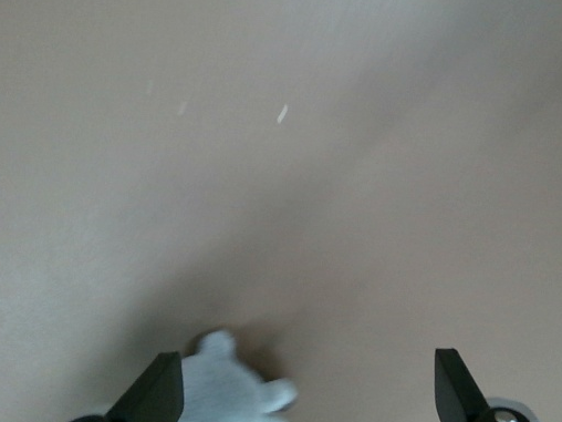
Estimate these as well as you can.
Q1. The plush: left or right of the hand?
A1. Left.

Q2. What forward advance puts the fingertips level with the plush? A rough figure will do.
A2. 10 centimetres.

